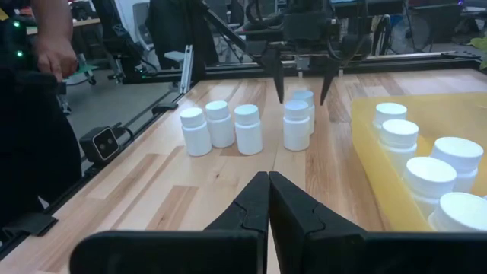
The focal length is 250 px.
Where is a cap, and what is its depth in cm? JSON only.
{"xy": [247, 118], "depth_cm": 35.6}
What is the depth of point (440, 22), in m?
2.87
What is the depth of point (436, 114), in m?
0.35
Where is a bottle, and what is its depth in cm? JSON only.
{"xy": [195, 128], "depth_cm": 37.5}
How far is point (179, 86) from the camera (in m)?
0.74
